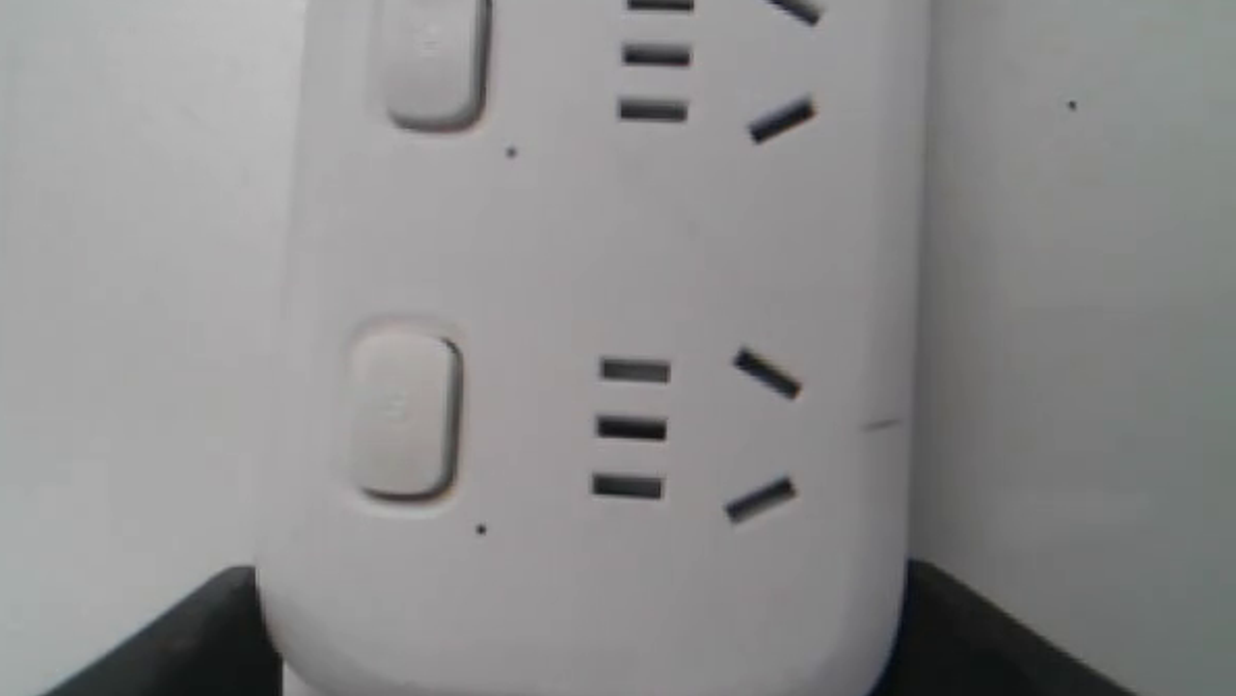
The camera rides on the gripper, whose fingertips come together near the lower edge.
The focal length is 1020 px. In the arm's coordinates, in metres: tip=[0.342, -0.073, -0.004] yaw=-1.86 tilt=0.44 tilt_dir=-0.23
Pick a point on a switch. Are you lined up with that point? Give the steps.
Switch: pixel (435, 5)
Going straight down, the gripper lands at: (581, 679)
Error right in the picture ~ -0.017 m
Error up in the picture ~ 0.077 m
Picture right, in the arm's axes = (cos(yaw), sin(yaw)) = (cos(-1.86), sin(-1.86)) = (-0.285, -0.958)
Picture up, in the arm's axes = (-sin(yaw), cos(yaw)) = (0.958, -0.285)
Move = error right * picture right + error up * picture up = -0.017 * (-0.285, -0.958) + 0.077 * (0.958, -0.285) = (0.079, -0.006) m
Target = tip + move = (0.342, -0.073) + (0.079, -0.006) = (0.421, -0.079) m
Length of the move = sqrt(0.079**2 + (-0.006)**2) = 0.079 m
Lined up (within 0.02 m)? 0.079 >= 0.02, so no
